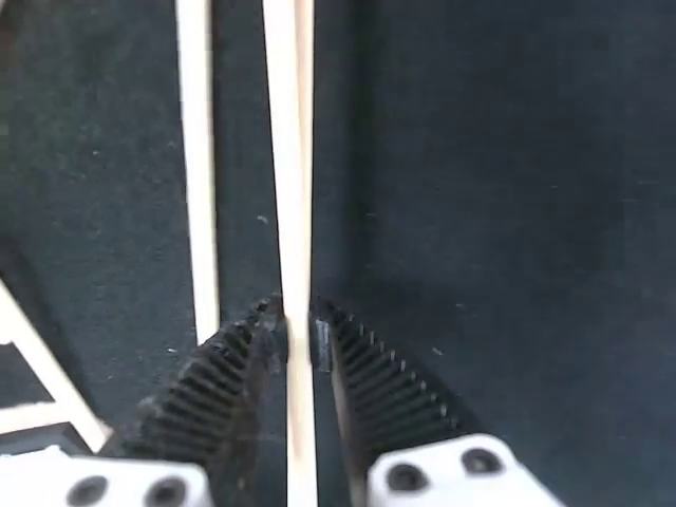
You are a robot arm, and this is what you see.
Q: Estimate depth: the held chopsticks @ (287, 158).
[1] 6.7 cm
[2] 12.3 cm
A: [2]
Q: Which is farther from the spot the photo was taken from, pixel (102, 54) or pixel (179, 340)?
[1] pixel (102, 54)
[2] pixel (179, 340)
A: [2]
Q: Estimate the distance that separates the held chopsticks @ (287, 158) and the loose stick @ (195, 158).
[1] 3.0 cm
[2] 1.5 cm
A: [1]
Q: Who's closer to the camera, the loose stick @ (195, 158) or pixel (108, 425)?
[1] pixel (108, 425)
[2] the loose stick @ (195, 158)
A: [2]
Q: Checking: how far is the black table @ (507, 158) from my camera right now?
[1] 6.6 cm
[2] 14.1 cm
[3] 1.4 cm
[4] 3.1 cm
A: [2]
